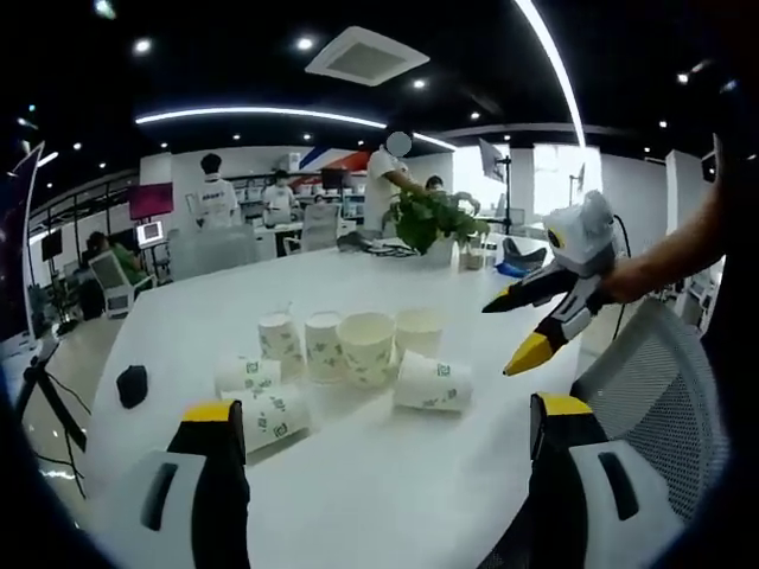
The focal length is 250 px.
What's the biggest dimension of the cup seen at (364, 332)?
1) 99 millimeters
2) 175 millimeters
1)
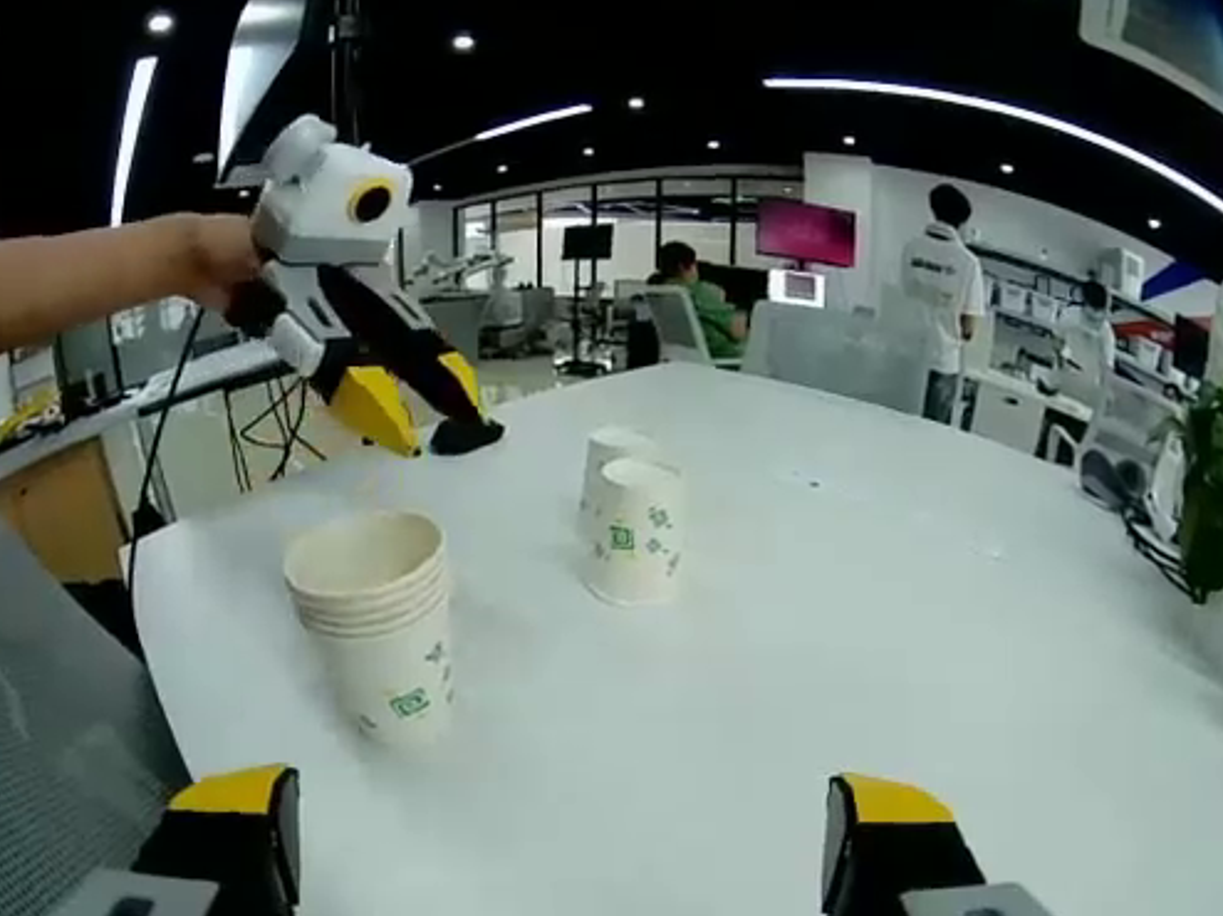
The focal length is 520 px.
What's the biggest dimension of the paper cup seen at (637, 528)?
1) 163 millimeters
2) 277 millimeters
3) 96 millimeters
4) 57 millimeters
3)
